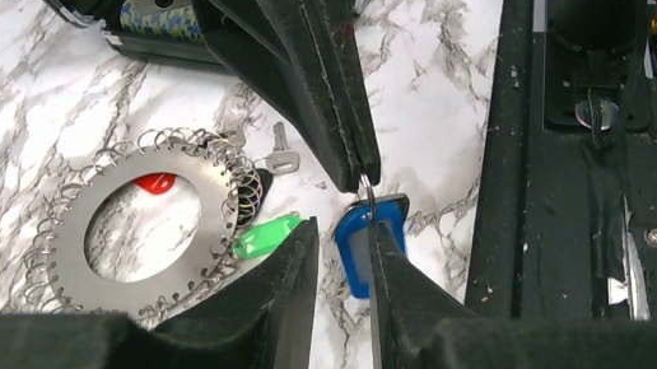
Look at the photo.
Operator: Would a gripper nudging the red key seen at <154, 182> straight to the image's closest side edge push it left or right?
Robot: Left.
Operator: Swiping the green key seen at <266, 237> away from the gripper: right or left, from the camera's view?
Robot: Left.
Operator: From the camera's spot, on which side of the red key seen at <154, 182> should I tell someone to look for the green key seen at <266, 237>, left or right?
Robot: Right.
